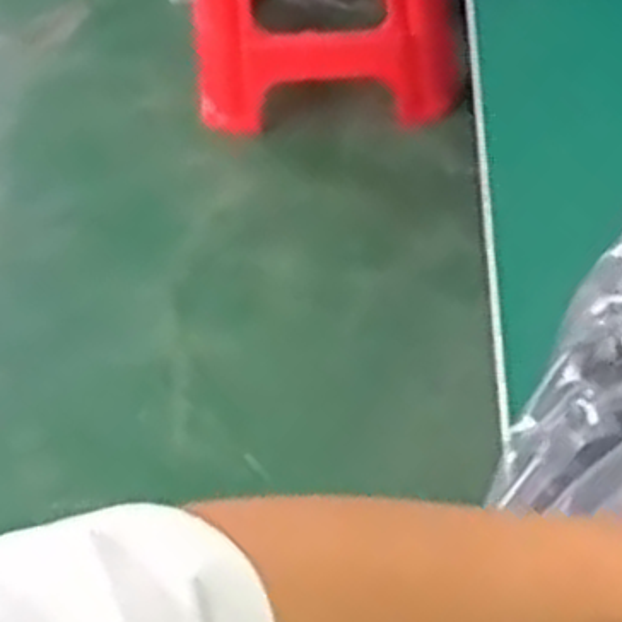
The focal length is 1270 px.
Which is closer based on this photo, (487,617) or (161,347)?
(487,617)

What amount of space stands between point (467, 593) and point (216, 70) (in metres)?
1.467

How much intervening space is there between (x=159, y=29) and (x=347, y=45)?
0.406m

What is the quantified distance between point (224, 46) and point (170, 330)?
47.8cm

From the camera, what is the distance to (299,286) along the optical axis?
166.5 cm

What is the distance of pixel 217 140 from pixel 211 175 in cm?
5.0

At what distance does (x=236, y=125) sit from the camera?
1.764 meters

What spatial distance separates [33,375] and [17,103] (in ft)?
1.909

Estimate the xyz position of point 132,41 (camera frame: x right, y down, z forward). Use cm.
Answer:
(-27.5, -41.6, 196.8)

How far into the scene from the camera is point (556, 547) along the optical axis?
0.357 meters

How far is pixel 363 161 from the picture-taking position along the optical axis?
1673mm

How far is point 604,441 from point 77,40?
1.660 meters

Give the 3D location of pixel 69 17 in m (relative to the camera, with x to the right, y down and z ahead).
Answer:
(-0.377, -0.458, 1.996)

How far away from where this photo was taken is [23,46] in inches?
78.16

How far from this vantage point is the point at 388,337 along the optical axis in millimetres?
1308

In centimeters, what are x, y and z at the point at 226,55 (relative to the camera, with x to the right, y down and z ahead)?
(-11.6, -34.9, 173.2)

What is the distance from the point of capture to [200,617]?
12.72 inches

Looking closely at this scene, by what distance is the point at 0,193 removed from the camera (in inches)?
70.18

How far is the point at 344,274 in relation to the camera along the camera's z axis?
165.6 cm
